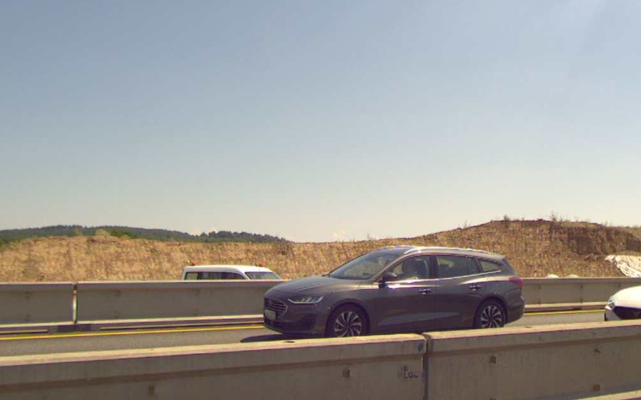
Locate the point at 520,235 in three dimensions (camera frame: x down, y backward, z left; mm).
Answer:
(3535, -64079, -21050)

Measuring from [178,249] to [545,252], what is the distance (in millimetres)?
35294

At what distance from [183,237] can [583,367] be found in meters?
55.3

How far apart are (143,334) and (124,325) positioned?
1.14m

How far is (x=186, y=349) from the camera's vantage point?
8.68 m

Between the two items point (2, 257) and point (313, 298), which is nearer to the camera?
point (313, 298)

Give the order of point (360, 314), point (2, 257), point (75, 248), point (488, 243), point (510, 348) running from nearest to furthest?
point (510, 348) → point (360, 314) → point (2, 257) → point (75, 248) → point (488, 243)

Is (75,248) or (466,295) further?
(75,248)

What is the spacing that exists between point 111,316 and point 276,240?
5052 cm

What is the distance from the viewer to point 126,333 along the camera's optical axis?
10124 mm

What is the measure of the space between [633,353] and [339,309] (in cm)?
438

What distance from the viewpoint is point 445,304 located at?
9.78 metres

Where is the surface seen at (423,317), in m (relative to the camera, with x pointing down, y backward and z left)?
(1.79, -9.69, -1.64)

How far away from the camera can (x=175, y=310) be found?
37.1 ft

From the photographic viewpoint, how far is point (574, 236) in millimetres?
62484

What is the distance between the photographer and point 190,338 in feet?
31.0

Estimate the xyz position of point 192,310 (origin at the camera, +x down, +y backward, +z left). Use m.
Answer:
(1.94, -11.40, 2.30)

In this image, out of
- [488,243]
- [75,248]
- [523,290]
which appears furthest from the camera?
[488,243]

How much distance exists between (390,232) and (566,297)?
49734 mm

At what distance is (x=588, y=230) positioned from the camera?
205 ft

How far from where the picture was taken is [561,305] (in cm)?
1501

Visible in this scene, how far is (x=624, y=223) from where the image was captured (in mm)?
64198

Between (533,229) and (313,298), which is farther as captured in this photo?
(533,229)
